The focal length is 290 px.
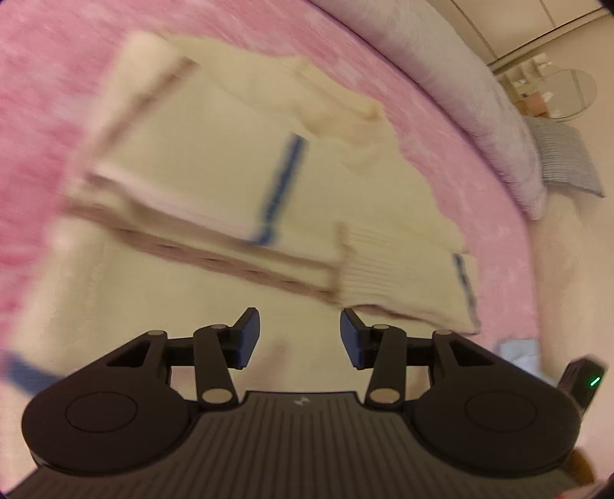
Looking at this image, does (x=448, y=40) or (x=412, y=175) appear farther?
(x=448, y=40)

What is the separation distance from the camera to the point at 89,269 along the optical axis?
0.136 m

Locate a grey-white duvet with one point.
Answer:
(472, 111)

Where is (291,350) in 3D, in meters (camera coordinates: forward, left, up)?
(0.210, 0.009, -0.083)

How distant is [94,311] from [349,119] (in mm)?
363

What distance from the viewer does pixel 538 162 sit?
749 mm

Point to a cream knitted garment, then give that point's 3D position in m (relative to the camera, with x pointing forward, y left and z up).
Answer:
(215,184), at (0.206, 0.067, 0.045)

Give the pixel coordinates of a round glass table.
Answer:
(564, 92)

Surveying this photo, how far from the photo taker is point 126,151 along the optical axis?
0.549 feet

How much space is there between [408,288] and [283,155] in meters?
0.203

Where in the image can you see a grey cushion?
[568,157]

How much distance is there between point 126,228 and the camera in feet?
0.518

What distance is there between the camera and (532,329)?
0.693 m

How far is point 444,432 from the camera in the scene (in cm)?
4.4

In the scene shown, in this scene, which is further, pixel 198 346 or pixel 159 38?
pixel 159 38

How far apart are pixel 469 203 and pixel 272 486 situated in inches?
24.87

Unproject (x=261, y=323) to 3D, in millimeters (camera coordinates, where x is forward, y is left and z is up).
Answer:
(203, 31, -59)

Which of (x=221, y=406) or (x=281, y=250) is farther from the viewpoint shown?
(x=281, y=250)

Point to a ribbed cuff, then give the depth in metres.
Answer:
(407,284), 0.312 metres

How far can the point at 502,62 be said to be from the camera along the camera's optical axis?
4.436ft

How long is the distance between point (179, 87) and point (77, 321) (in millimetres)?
205

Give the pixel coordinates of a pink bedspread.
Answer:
(35, 115)

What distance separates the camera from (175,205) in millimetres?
175
